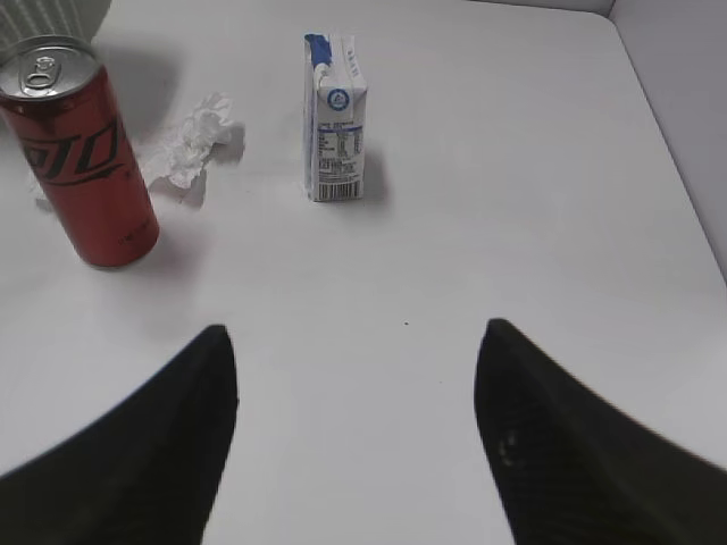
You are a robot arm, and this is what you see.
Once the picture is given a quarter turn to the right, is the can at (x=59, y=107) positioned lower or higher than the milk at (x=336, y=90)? higher
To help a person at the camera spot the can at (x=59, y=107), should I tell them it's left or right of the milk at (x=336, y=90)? left
